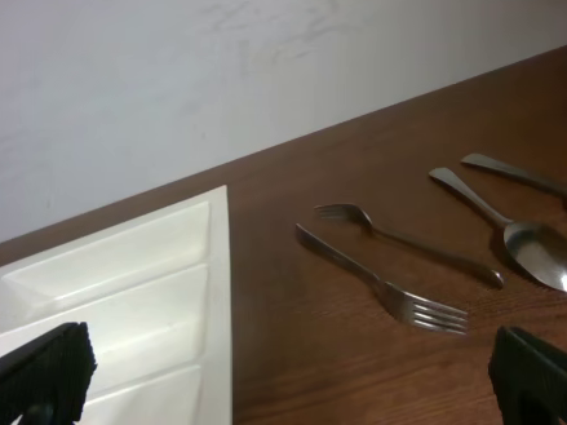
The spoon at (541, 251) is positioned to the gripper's right.
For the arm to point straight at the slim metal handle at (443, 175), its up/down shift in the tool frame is 89 millimetres down.
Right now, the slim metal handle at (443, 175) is 366 millimetres from the gripper tips.
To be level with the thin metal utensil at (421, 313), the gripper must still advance 159 millimetres.
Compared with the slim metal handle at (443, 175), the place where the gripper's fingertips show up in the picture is lower.
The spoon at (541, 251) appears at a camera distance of 291 millimetres.
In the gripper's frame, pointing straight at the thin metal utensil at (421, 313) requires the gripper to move down.
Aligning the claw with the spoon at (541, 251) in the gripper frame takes 177 millimetres to the right and 88 millimetres down.
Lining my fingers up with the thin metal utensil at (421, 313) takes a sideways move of 93 millimetres to the right.
